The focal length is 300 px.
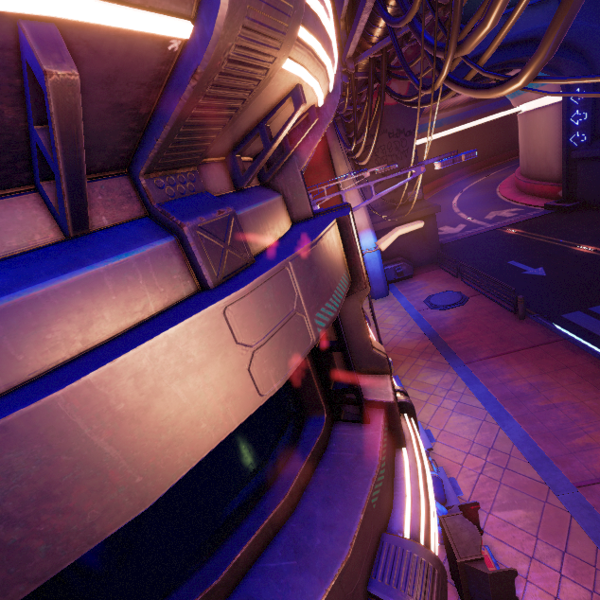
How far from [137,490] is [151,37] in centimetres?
174

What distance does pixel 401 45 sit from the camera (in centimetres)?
912

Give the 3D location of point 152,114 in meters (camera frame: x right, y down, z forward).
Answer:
(-0.67, -0.85, 1.39)

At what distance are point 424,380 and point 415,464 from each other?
8.53 m

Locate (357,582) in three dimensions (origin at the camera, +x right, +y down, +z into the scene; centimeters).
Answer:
(47, 233, 250)

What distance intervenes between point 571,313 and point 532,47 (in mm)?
18780

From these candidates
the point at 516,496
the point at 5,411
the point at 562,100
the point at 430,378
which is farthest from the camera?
the point at 562,100

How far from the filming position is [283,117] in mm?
2483

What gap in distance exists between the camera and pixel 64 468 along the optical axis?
113 centimetres

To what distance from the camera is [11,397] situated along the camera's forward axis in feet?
3.83

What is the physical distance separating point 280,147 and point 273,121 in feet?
2.44

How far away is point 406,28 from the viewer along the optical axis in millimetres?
7183

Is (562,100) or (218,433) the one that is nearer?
(218,433)

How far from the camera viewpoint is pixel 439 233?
28.5 metres

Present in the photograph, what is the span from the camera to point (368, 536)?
272cm

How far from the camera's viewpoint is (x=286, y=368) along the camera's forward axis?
1.86m

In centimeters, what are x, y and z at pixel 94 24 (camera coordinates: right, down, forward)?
(-61, -82, 90)

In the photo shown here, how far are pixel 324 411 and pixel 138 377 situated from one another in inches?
96.0

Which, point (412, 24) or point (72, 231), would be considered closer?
point (72, 231)

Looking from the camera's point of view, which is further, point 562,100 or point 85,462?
point 562,100

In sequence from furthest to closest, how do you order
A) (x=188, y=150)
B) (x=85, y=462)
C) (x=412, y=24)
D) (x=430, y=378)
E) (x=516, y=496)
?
(x=430, y=378)
(x=516, y=496)
(x=412, y=24)
(x=188, y=150)
(x=85, y=462)

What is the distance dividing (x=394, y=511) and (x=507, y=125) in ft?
242

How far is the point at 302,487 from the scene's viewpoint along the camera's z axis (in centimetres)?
283
